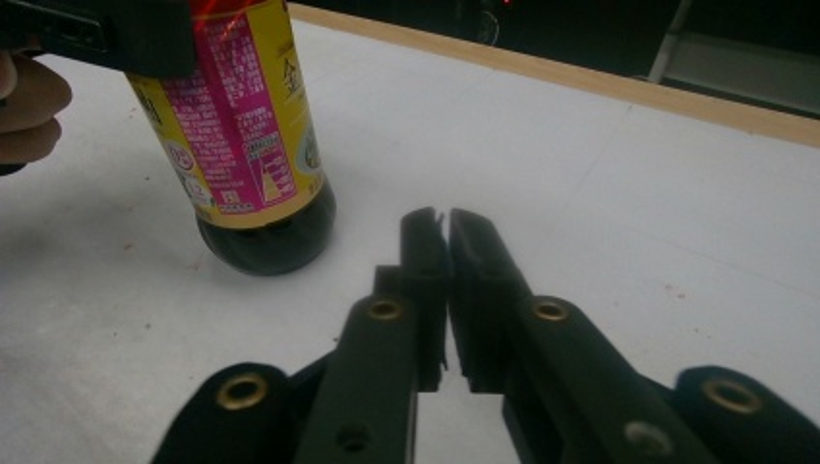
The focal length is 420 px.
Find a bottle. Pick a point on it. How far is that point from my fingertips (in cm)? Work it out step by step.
Where the fingertips would meet: pixel (439, 245), depth: about 11.0 cm
Bottle: pixel (246, 145), depth: about 15.2 cm
Ahead = object depth - fingertip depth = 15.2 - 11.0 = 4.2 cm
Right of the fingertips: about -6.7 cm
Down from the fingertips: about -3.5 cm
Straight-line distance = sqrt(ahead^2 + right^2 + down^2) = sqrt(4.2^2 + (-6.7)^2 + (-3.5)^2) = 8.6 cm
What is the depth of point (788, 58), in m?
1.182
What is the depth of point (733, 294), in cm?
19.2
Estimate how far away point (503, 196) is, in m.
0.246
